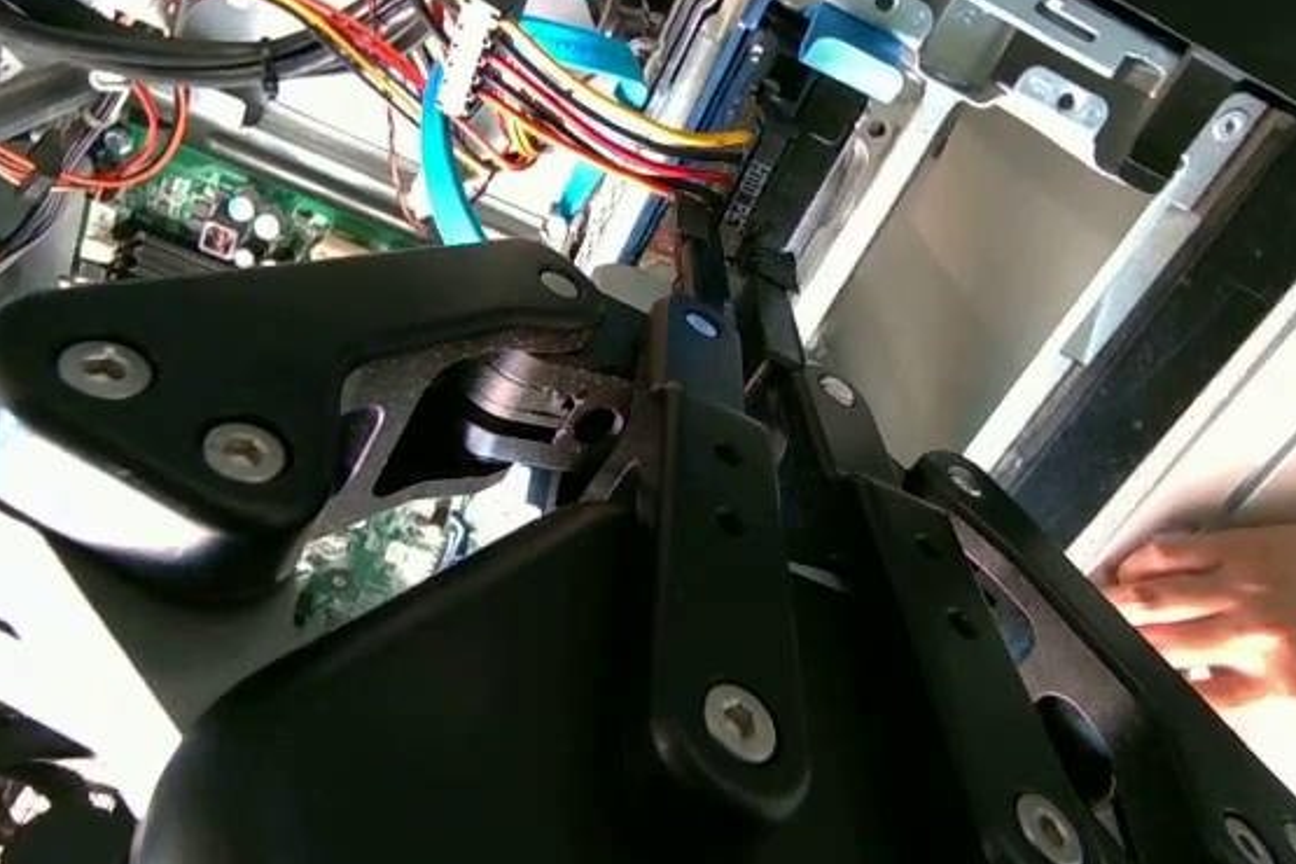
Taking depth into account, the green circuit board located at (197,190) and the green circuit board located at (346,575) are 17 centimeters apart.
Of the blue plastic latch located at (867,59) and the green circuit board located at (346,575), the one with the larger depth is the green circuit board.
